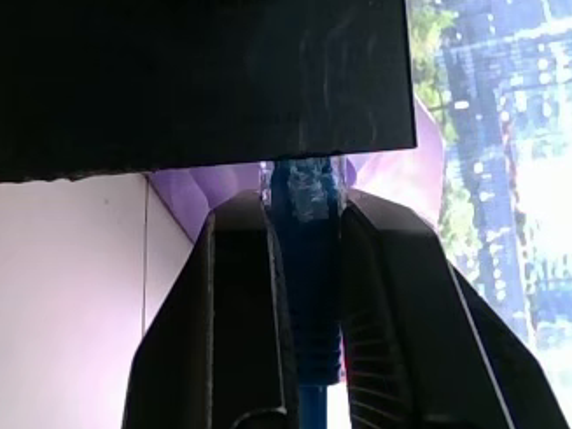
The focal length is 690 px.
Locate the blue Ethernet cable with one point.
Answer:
(306, 328)

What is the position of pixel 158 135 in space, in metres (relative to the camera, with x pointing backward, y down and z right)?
(-0.078, -0.009, -0.015)

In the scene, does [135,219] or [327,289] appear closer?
[327,289]

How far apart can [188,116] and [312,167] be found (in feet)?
0.064

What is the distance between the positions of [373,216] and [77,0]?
0.044 metres

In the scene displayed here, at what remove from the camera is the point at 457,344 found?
0.069m

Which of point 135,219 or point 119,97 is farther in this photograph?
point 135,219

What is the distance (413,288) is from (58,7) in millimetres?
50

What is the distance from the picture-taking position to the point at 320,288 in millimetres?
93

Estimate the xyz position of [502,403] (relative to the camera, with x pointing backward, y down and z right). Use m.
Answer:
(-0.066, 0.017, 0.019)

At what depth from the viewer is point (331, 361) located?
0.318 feet

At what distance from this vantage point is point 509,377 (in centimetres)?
7.1

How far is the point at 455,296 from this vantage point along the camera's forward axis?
0.243ft

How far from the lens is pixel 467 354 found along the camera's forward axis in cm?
6.9

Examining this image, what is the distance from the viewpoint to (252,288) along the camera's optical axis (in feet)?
0.250

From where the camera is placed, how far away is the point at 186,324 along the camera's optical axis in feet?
0.235

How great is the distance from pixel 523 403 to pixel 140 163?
0.046 metres
